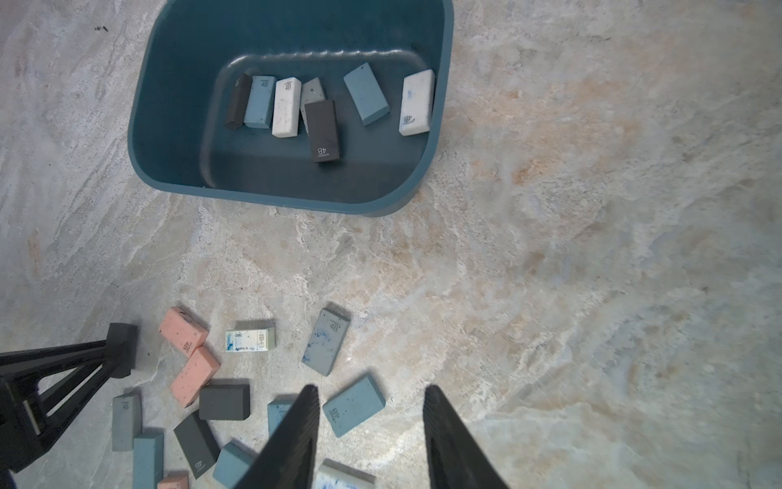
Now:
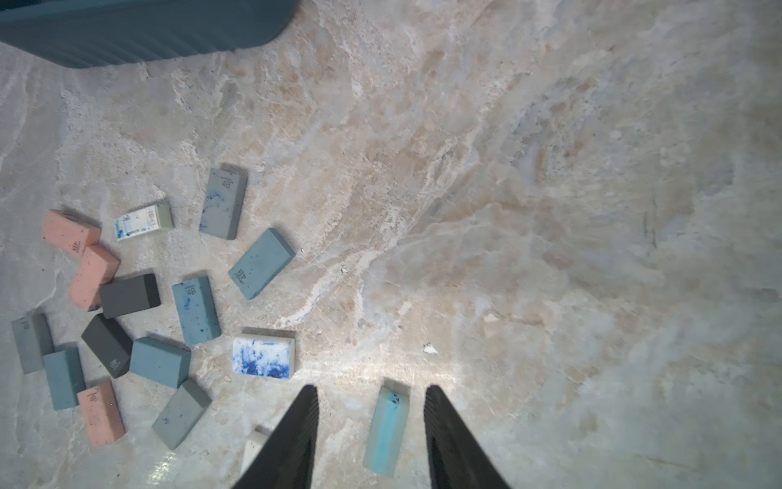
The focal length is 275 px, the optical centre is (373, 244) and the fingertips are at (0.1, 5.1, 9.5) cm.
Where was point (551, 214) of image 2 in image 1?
[641, 428]
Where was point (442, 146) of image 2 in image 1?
[536, 338]
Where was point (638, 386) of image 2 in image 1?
out of view
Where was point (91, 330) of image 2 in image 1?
[184, 427]
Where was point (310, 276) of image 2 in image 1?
[397, 427]
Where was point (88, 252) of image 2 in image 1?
[196, 354]
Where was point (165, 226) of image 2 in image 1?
[270, 348]
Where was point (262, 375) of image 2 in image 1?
out of view
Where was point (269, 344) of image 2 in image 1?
[351, 487]
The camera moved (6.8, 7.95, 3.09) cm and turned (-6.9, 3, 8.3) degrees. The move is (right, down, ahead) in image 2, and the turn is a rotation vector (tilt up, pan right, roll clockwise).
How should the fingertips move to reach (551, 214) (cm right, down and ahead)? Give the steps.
In image 1: (641, 428)
Lens distortion: small, but non-square pixels can throw off triangulation
Depth ≈ 16.6 cm
Right of the camera = (x - centre x) × depth / focal length = (551 - 373) × 16.6 / 275 = 10.7 cm
Down from the camera = (y - centre y) × depth / focal length = (214 - 244) × 16.6 / 275 = -1.8 cm
Offset = (right, down, depth) - fingertips = (10.7, -1.8, 16.6) - (0.1, 5.1, 9.5) = (10.6, -6.9, 7.1) cm
Would closing now pinch that exact spot? no
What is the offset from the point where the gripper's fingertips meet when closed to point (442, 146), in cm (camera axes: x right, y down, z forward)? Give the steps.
In image 1: (536, 338)
Lens distortion: small, but non-square pixels can throw off triangulation
Depth ≈ 17.7 cm
Right of the camera ≈ 4.4 cm
Down from the camera ≈ -5.9 cm
Offset = (right, down, depth) - fingertips = (4.4, -5.9, 17.7) - (0.1, 5.1, 9.5) = (4.3, -11.0, 8.2) cm
Would closing now pinch that exact spot? no
